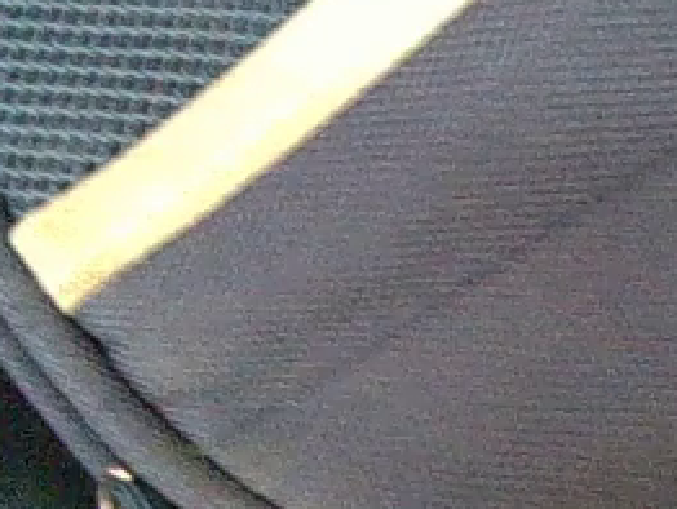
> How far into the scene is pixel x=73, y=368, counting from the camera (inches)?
Around 3.9 in.
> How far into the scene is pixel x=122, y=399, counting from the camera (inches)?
Around 3.9 in.
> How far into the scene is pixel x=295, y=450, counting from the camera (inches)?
Around 3.7 in.
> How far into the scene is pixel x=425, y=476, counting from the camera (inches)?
Around 3.5 in.
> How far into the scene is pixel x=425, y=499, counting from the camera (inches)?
Around 3.5 in.
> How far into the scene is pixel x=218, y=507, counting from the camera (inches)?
Around 3.8 in.
